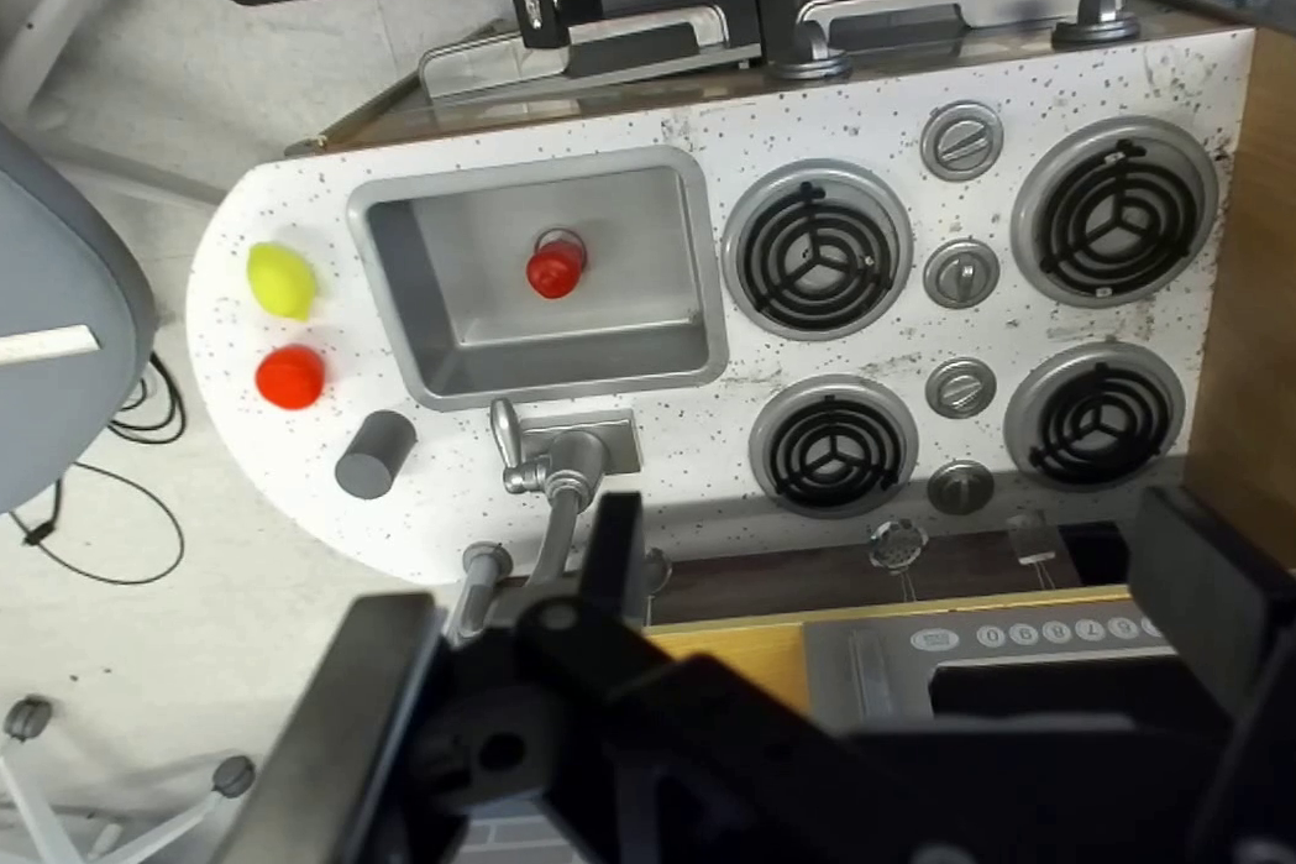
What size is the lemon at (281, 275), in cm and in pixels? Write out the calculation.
Real span ~ 4.6 cm
Opposite edges: (272, 313), (289, 248)
Span in pixels = sqrt((289 - 272)**2 + (313 - 248)**2) = 67 px
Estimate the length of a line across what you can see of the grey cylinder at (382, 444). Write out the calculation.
Real span ~ 7.3 cm
Opposite edges: (351, 495), (401, 416)
Span in pixels = sqrt((401 - 351)**2 + (495 - 416)**2) = 93 px
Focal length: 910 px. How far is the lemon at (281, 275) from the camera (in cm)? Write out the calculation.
Distance = focal length * real span / span in pixels = 910 * 4.6 / 67 = 62.5 cm
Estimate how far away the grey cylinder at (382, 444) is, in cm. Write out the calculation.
Distance = focal length * real span / span in pixels = 910 * 7.3 / 93 = 71.4 cm
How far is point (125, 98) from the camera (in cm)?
112.9
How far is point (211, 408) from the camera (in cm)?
70.0
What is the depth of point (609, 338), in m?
0.732
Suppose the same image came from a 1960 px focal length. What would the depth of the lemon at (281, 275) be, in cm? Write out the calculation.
Distance = focal length * real span / span in pixels = 1960 * 4.6 / 67 = 134.6 cm
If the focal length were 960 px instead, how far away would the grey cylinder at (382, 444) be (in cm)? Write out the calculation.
Distance = focal length * real span / span in pixels = 960 * 7.3 / 93 = 75.4 cm
